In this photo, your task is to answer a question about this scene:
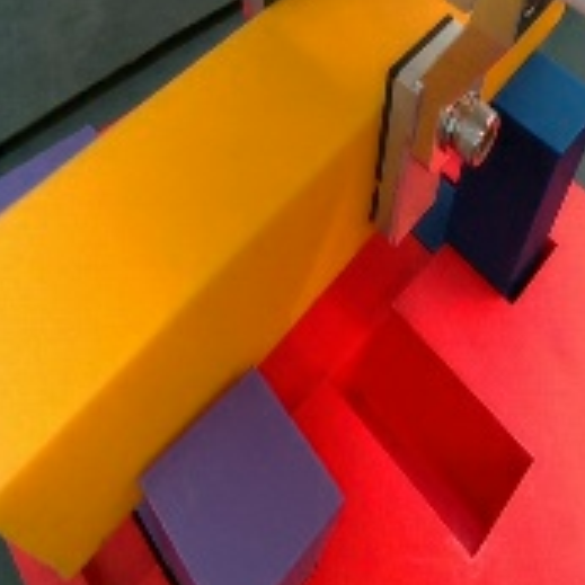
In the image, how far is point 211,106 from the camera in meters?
0.112

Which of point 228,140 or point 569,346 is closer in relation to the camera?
point 228,140

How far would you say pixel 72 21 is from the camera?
1.046 ft

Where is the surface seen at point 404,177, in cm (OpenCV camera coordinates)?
(2.5, -2.0, 11.9)

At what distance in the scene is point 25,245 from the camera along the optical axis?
9.7cm

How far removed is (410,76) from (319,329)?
10.9 centimetres

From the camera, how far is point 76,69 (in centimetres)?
32.2

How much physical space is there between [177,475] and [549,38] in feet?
1.208

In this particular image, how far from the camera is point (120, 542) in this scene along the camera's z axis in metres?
0.168

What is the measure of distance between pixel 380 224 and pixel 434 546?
0.251 feet

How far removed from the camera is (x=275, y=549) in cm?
10.5

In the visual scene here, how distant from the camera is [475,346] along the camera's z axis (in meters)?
0.188

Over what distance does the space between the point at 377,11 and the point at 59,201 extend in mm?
79

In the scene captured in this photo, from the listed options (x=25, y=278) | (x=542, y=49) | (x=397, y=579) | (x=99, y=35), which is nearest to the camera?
(x=25, y=278)

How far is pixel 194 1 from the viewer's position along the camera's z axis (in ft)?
1.170

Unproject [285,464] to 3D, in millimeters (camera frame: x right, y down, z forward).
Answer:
(-1, 27, 112)

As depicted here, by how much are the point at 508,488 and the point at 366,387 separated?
6.3 centimetres

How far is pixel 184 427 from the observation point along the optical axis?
114mm

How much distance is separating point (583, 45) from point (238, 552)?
378 mm

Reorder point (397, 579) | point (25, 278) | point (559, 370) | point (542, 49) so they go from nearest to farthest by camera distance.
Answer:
point (25, 278) → point (397, 579) → point (559, 370) → point (542, 49)

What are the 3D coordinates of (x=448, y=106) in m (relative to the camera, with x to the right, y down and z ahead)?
(0.032, -0.028, 0.105)

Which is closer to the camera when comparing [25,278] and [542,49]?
[25,278]

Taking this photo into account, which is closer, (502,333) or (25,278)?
(25,278)
